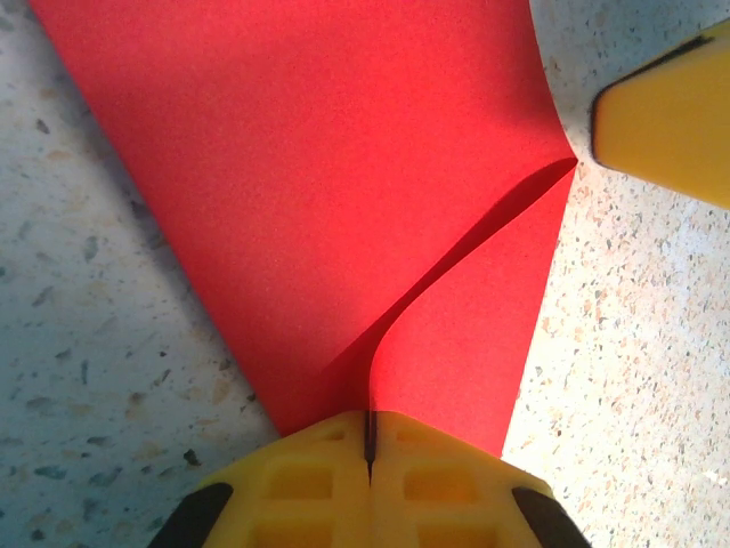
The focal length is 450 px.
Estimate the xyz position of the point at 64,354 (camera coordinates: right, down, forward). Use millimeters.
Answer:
(-44, 12, 65)

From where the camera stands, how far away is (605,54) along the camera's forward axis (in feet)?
0.407

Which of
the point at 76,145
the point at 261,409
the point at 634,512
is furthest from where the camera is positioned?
the point at 634,512

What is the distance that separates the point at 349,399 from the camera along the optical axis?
90 millimetres

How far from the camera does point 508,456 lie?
0.124 m

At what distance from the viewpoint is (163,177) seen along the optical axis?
67mm

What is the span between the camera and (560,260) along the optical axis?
125 millimetres

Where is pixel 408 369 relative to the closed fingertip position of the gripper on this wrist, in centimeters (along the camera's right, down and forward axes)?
(0.8, -1.3, 0.4)

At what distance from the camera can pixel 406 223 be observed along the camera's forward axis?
9.2 cm

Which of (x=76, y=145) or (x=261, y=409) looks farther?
(x=261, y=409)

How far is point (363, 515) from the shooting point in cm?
5.7

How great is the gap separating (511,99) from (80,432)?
10.8 cm

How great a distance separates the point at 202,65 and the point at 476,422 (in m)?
0.098

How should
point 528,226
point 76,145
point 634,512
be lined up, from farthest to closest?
1. point 634,512
2. point 528,226
3. point 76,145

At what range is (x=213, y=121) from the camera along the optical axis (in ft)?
0.226

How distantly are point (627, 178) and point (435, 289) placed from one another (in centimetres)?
8.5

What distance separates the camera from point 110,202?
0.065 metres

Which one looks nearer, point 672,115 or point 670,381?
point 672,115

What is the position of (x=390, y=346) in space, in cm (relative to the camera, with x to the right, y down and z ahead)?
(0.5, 1.5, 9.4)

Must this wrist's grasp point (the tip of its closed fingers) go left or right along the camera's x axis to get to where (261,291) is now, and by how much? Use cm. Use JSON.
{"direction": "left", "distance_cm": 1.9}

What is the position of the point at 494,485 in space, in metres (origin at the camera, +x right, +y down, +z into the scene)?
(0.018, 0.030, 0.063)

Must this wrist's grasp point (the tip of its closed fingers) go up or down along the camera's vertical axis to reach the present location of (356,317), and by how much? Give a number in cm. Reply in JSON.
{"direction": "up", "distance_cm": 2.5}

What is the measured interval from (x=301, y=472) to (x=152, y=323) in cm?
3.4

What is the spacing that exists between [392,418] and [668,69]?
0.264ft

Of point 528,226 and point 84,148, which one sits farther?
point 528,226

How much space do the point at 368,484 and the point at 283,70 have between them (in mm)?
66

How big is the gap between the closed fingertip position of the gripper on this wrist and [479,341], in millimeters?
36
